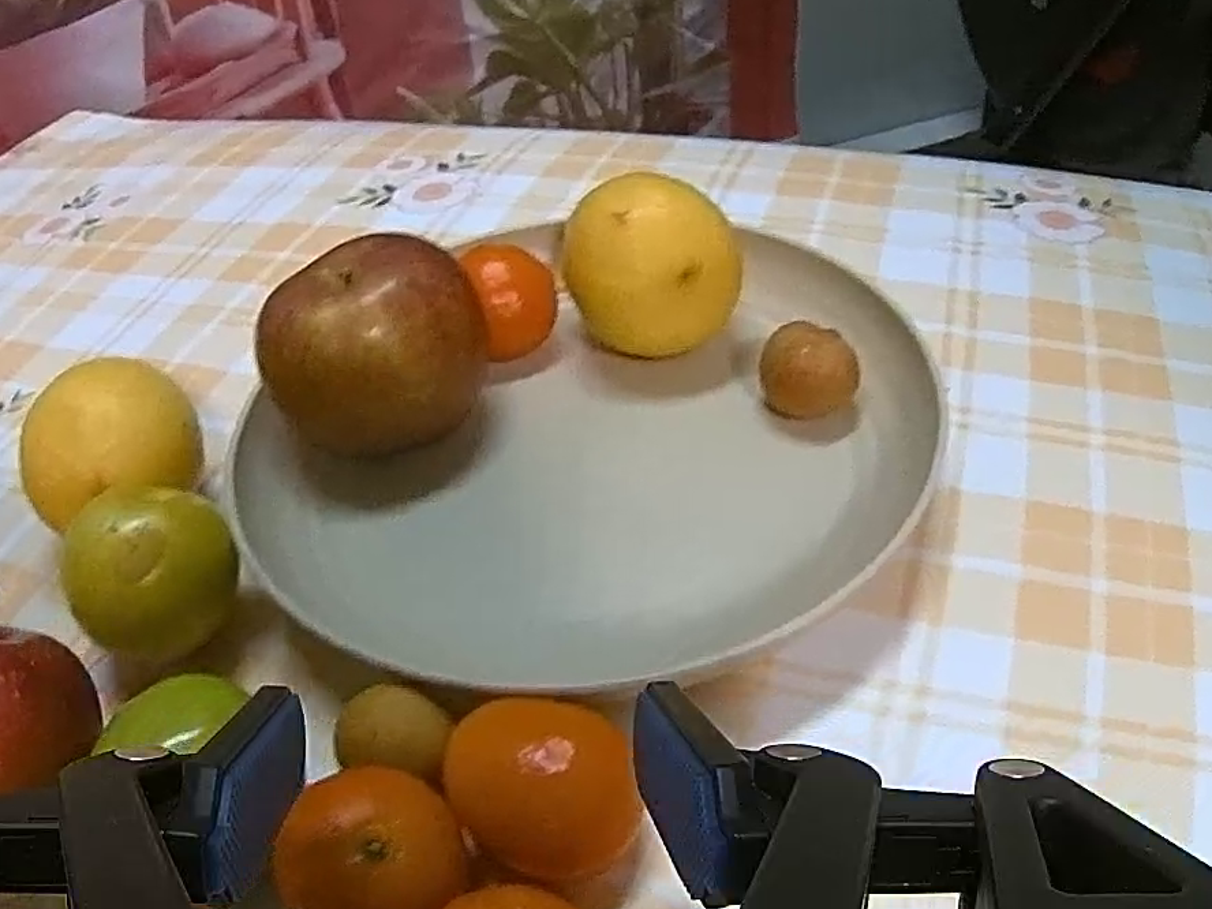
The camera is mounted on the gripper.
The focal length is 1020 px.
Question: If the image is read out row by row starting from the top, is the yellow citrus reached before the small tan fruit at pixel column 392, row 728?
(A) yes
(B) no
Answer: A

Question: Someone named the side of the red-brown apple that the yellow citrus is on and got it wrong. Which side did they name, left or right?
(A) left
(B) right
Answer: A

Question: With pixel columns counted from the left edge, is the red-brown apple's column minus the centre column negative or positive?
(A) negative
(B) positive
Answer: A

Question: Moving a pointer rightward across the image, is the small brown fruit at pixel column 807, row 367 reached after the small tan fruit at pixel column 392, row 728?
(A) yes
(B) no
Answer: A

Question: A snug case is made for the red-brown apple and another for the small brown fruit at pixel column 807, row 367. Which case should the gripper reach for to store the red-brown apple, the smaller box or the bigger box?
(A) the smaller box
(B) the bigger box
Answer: B

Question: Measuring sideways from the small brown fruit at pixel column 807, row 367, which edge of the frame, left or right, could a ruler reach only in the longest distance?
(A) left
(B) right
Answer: A

